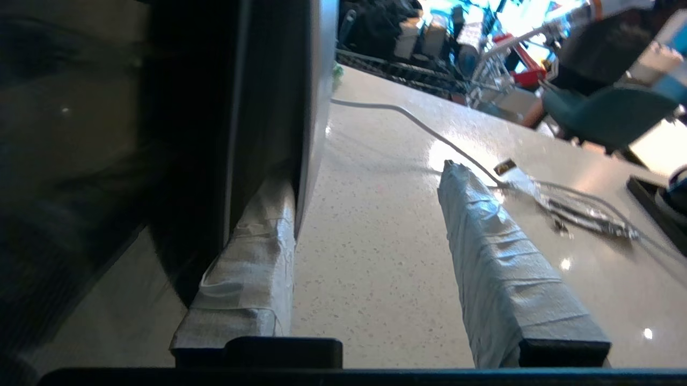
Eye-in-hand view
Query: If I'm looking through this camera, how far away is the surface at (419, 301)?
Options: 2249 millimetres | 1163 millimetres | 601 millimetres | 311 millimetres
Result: 311 millimetres
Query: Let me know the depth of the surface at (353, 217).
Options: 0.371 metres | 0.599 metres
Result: 0.371 metres
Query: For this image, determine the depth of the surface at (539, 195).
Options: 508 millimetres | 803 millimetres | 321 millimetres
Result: 508 millimetres
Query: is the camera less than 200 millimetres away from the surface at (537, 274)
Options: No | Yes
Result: Yes
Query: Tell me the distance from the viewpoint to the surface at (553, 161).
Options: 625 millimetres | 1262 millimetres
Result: 625 millimetres
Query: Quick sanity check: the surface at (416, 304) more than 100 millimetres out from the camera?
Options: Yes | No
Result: Yes
